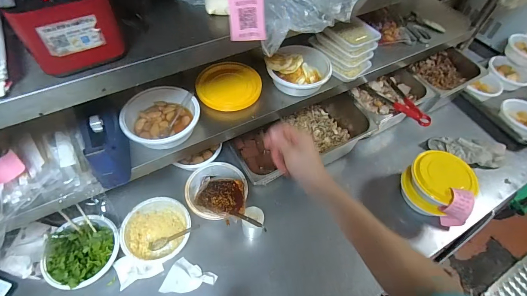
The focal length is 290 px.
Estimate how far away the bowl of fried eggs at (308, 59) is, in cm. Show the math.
Opposite edges: (266, 69), (332, 69)
Physical span ≈ 17.9 cm
Span in the image = 332 - 266 = 66 px
Depth = focal length · physical span / span in the image = 290 · 17.9 / 66 = 78.7 cm
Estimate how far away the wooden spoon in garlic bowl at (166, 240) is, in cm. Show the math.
Opposite edges: (148, 248), (199, 227)
Physical span ≈ 14.2 cm
Span in the image = √((199 - 148)² + (248 - 227)²) = 55 px
Depth = focal length · physical span / span in the image = 290 · 14.2 / 55 = 74.9 cm
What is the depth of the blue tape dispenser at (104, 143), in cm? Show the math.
Opposite edges: (89, 102), (120, 185)
Physical span ≈ 18.3 cm
Span in the image = √((120 - 89)² + (185 - 102)²) = 89 px
Depth = focal length · physical span / span in the image = 290 · 18.3 / 89 = 59.6 cm
